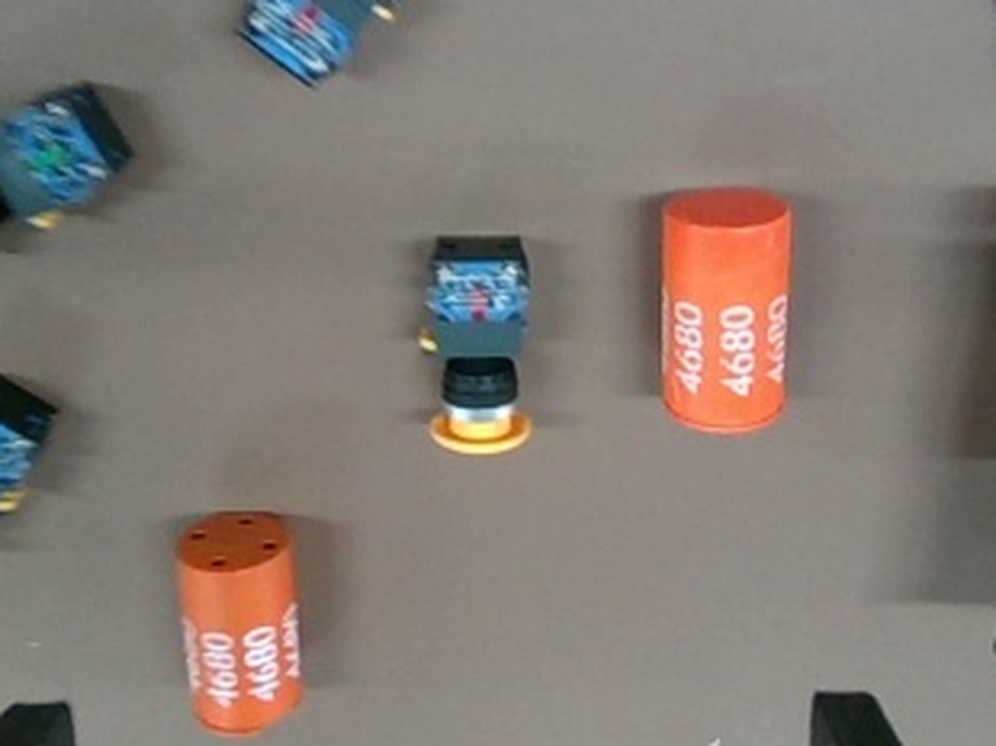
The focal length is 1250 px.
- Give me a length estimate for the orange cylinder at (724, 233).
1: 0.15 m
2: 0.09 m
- 2
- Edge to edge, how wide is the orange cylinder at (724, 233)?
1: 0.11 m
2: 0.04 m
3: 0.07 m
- 2
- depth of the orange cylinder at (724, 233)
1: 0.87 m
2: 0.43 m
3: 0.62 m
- 2
